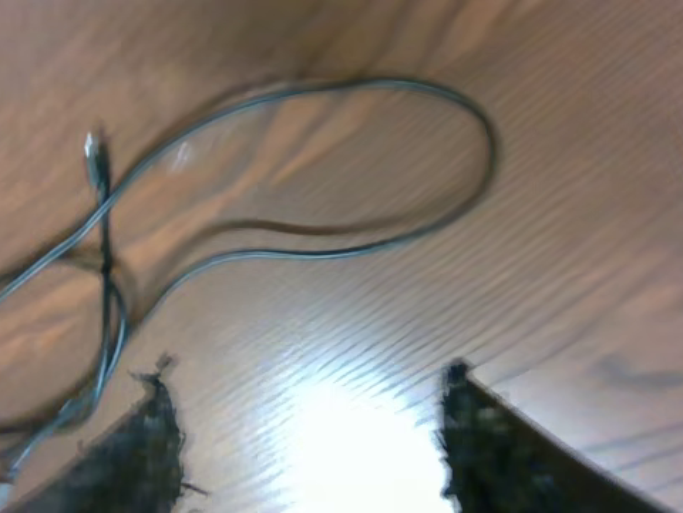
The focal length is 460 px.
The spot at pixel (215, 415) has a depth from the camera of 27.5 centimetres.
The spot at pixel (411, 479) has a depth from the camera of 27.7 centimetres.
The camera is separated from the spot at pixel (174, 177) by 25.9 centimetres.
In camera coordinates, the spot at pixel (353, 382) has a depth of 27.1 centimetres.
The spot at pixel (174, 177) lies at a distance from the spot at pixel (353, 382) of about 15.8 centimetres.
